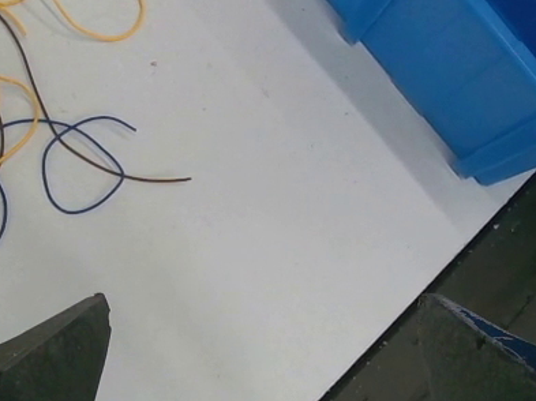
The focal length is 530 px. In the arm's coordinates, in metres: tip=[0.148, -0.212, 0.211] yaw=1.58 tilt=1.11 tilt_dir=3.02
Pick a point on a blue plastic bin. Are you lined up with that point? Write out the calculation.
Blue plastic bin: at (533, 32)
Going straight down, the gripper lands at: (185, 334)
Gap right in the picture ≈ 0.279 m
Gap up in the picture ≈ 0.248 m
Picture right, in the arm's axes = (cos(yaw), sin(yaw)) = (cos(1.58), sin(1.58)) = (-0.009, 1.000)
Picture up, in the arm's axes = (-sin(yaw), cos(yaw)) = (-1.000, -0.009)
Move = gap right × picture right + gap up × picture up = 0.279 × (-0.009, 1.000) + 0.248 × (-1.000, -0.009) = (-0.251, 0.277) m
New position = tip + move = (0.148, -0.212) + (-0.251, 0.277) = (-0.103, 0.065) m
Length of the move = √((-0.251)² + 0.277²) = 0.374 m
Lined up (within 0.02 m)? 0.374 ≥ 0.02, so no
